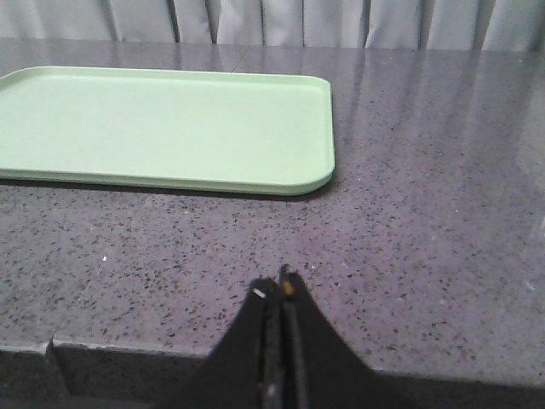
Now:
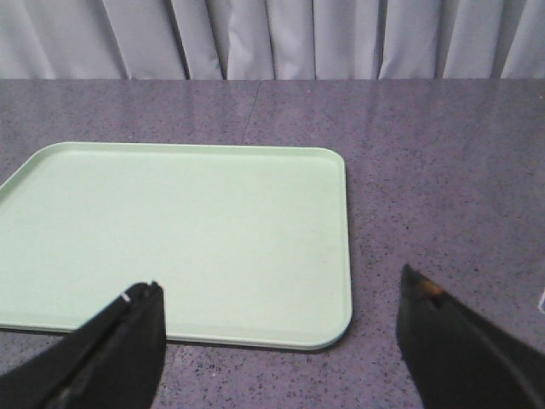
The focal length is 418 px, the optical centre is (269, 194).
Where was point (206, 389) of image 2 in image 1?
[177, 222]
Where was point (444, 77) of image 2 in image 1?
[428, 48]
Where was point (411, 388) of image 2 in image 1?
[395, 224]
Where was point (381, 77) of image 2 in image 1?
[367, 47]
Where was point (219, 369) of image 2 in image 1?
[192, 209]
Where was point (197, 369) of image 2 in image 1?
[169, 209]
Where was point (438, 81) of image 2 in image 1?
[422, 50]
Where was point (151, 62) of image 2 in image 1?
[142, 25]
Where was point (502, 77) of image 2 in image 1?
[483, 49]
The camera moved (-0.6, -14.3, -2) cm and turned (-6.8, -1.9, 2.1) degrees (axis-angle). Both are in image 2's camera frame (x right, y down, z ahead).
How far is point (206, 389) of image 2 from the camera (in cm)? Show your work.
Same point in image 1: (177, 222)
Lens distortion: small
With the camera's turn undone = (177, 222) rotated by (6.8, 1.9, -2.1) degrees = (192, 175)
Disparity in y = 175 - 389 = -214 px
Pixels from centre = 175 - 194 = -19 px
Depth = (focal length * move down - pixels from centre * move ahead) / disparity = (418 * (-14.3) - (-19) * (-2)) / (-214) = (-5977.4 - 38) / (-214) = -6015.4 / (-214) = 28.1 cm
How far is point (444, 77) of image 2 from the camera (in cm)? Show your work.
Same point in image 1: (428, 48)
Lens distortion: small
With the camera's turn undone = (428, 48) rotated by (6.8, 1.9, -2.1) degrees = (446, -19)
Disparity in y = -19 - 77 = -96 px
Pixels from centre = -19 - 194 = -213 px
Depth = (focal length * move down - pixels from centre * move ahead) / disparity = (418 * (-14.3) - (-213) * (-2)) / (-96) = (-5977.4 - 426) / (-96) = -6403.4 / (-96) = 66.7 cm
